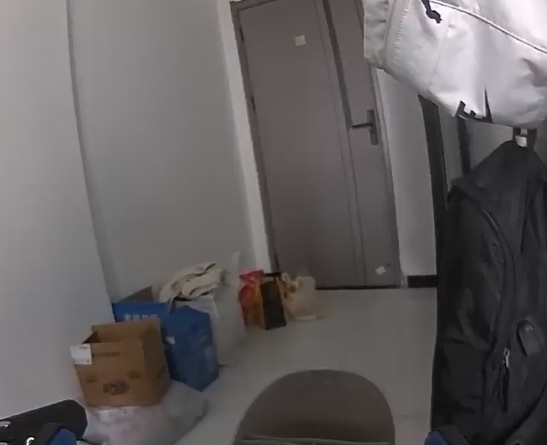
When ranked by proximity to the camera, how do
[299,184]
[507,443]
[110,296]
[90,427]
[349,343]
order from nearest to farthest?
[507,443]
[90,427]
[110,296]
[349,343]
[299,184]

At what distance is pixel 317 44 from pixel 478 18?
2.321 metres

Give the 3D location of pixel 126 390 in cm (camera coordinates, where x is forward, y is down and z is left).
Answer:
(112.6, 49.7, 45.0)

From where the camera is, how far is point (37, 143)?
1.178 metres

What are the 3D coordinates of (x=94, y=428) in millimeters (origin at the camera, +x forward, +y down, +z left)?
(1036, 594, 536)

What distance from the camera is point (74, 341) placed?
1223 millimetres

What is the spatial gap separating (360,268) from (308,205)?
1.719 ft

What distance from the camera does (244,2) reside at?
2581 mm

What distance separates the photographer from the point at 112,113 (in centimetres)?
157.5

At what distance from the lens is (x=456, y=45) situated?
0.368 metres

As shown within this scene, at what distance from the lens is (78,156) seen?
135.2 cm

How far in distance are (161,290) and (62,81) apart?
963mm

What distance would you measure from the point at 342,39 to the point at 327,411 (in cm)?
252.9

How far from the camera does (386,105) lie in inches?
93.57

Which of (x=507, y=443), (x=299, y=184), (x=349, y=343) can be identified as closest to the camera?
(x=507, y=443)

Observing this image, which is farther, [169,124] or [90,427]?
[169,124]

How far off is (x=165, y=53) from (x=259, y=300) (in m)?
1.362

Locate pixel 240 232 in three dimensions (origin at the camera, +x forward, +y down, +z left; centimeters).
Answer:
(257.3, 6.0, 20.3)

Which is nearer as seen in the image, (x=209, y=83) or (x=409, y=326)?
(x=409, y=326)

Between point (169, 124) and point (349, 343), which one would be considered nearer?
point (349, 343)

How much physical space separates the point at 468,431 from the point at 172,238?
5.375 ft

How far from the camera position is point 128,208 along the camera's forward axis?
1622 mm

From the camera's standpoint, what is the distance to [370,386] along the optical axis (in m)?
0.243
